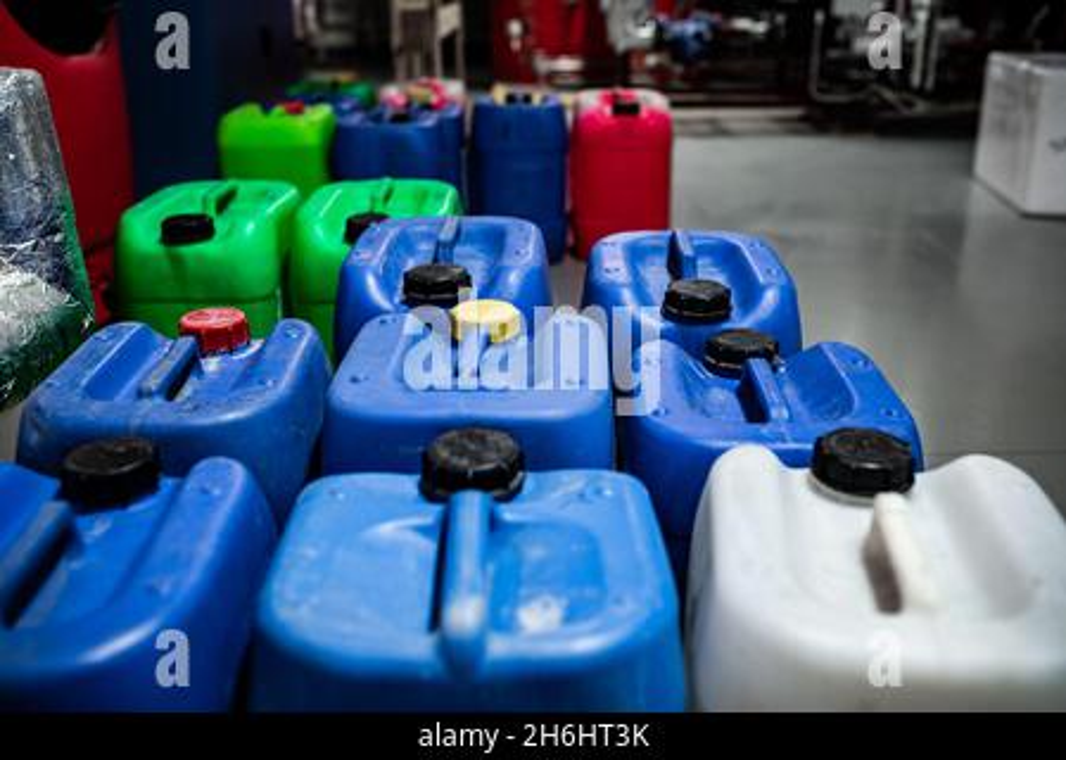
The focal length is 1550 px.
Under 0.9 metres from the camera, the yellow screw cap at (487, 319)? nope
Which one is more in the foreground, the green plastic jerry can at (205, 252) or the blue plastic jerry can at (468, 590)? blue plastic jerry can
nearer the camera? the red plastic jerry can at (620, 165) or the red screw cap at (217, 328) red screw cap
So how far away from us is the surface at (105, 91) in this picture in m? Just the number. 2.63
Estimate the camera's range to the surface at (193, 62). Answer in m. Just the number. 2.99
What's the distance between the red screw cap at (217, 328) and the black screw cap at (473, 464) in m? Just the number. 0.40
What's the z-distance of the black screw cap at (473, 464) from the camera in m? Just the number. 1.23
